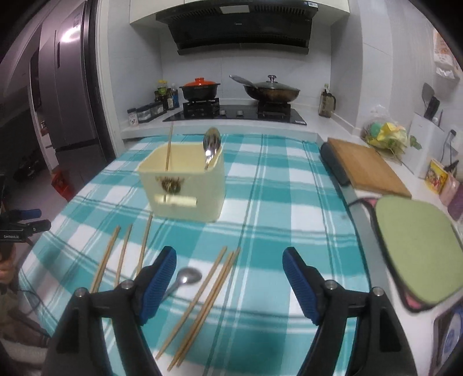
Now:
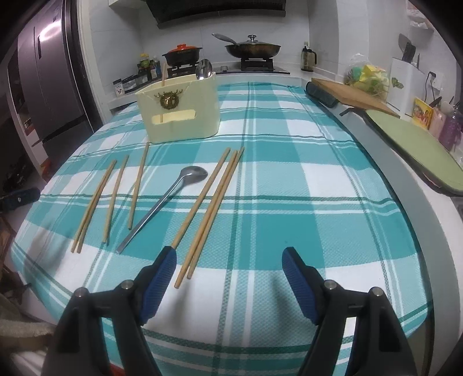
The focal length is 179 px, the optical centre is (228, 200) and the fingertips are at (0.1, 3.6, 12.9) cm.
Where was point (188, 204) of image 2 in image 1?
[182, 307]
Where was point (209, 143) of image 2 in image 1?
[208, 233]
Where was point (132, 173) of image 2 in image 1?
[135, 254]
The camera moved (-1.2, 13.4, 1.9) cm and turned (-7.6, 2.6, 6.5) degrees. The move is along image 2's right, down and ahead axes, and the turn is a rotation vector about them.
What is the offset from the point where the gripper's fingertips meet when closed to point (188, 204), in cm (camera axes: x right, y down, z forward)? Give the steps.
Same point in image 1: (182, 307)
Lens distortion: too large to triangulate
Estimated depth ~ 22.8 cm
Right of the camera = (x - centre x) * depth / focal length = (188 - 228) * 22.8 / 179 = -5.1 cm
Down from the camera = (y - centre y) * depth / focal length = (204 - 200) * 22.8 / 179 = 0.5 cm
Offset = (right, down, depth) - fingertips = (-5.1, 0.5, 22.8) - (0.1, 3.6, 12.9) = (-5.2, -3.1, 9.9) cm
Would the fingertips close on that exact spot? no
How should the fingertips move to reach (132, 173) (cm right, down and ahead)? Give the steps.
Same point in image 1: (135, 254)
Lens distortion: too large to triangulate
Estimated depth ~ 29.1 cm
Right of the camera ~ -17.5 cm
Down from the camera ~ -4.9 cm
Offset = (right, down, depth) - fingertips = (-17.5, -4.9, 29.1) - (0.1, 3.6, 12.9) = (-17.6, -8.5, 16.2) cm
Would the fingertips close on that exact spot? no
